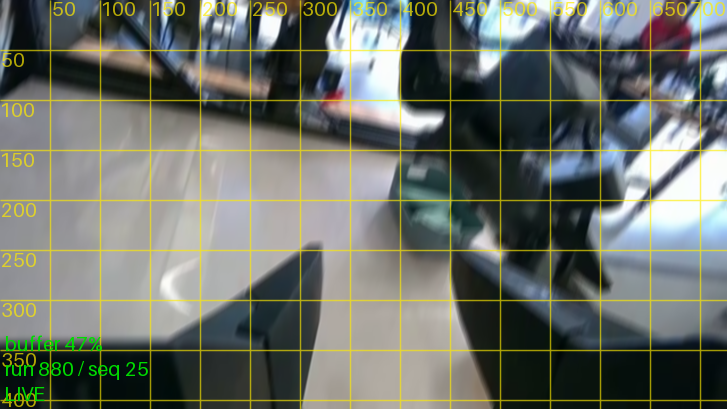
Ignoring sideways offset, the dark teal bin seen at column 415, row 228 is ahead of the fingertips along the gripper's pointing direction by 35 centimeters.
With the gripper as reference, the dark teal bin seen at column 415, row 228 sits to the right.
